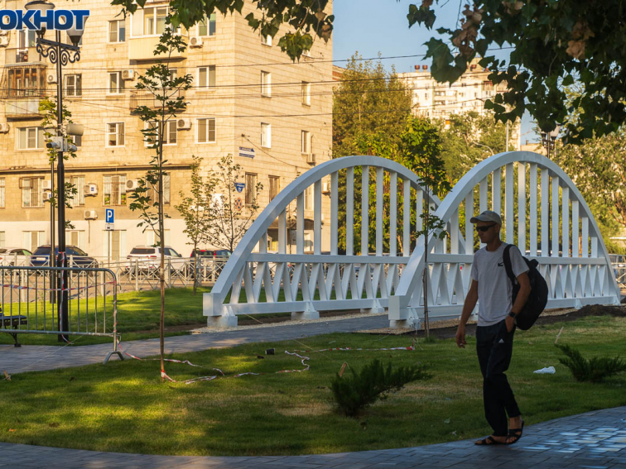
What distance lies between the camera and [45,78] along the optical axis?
62518mm

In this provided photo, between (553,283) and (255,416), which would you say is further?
(553,283)

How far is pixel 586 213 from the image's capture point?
99.8ft

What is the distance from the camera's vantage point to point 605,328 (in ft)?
69.1

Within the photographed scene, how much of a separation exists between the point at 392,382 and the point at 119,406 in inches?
110

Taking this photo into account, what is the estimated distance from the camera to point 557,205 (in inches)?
1167

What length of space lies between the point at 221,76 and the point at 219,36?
7.40 ft

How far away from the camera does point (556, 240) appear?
29199mm

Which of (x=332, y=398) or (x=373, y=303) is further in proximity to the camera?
(x=373, y=303)

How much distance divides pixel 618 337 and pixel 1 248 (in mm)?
46403

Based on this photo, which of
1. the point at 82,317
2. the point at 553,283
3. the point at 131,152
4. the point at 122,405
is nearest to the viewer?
the point at 122,405

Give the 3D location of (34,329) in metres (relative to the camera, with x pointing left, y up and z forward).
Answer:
(4.57, -1.56, 16.08)

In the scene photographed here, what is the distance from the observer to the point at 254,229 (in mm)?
21801

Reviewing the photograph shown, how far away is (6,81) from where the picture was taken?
209 feet

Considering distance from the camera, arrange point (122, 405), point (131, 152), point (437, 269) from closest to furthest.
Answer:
point (122, 405), point (437, 269), point (131, 152)

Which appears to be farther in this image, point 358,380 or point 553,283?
point 553,283

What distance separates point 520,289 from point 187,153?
50.9 m

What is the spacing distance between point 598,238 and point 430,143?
44.5ft

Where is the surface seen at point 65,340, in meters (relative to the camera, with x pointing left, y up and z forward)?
(4.33, -1.85, 17.14)

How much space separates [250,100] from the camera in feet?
186

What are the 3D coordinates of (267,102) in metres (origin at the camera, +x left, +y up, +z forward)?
(2.68, 7.86, 58.29)

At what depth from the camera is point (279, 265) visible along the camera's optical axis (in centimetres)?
2396

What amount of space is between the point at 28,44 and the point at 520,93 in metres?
59.5
